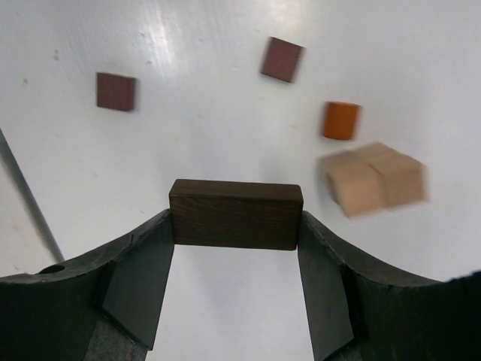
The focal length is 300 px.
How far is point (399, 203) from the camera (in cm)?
22.1
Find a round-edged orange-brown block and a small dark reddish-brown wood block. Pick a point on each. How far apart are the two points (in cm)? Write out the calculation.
Round-edged orange-brown block: pixel (341, 116), depth ~ 25.0 cm
Small dark reddish-brown wood block: pixel (116, 89), depth ~ 26.3 cm
Offset in the image plane ~ 19.9 cm
Depth offset = 26.3 - 25.0 = 1.3 cm
Straight-line distance = sqrt(offset in the image plane**2 + depth offset**2) = sqrt(19.9**2 + 1.3**2) = 19.9 cm
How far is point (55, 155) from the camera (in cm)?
29.7
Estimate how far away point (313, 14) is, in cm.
24.8
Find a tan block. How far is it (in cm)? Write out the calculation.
Location: (401, 172)
Edge pixels: (394, 154), (405, 204)
Size in the image = sqrt((405 - 394)**2 + (204 - 154)**2) = 51 px
Actual size ~ 3.9 cm
Depth = focal length * actual size / size in the image = 300 * 3.9 / 51 = 22.9 cm
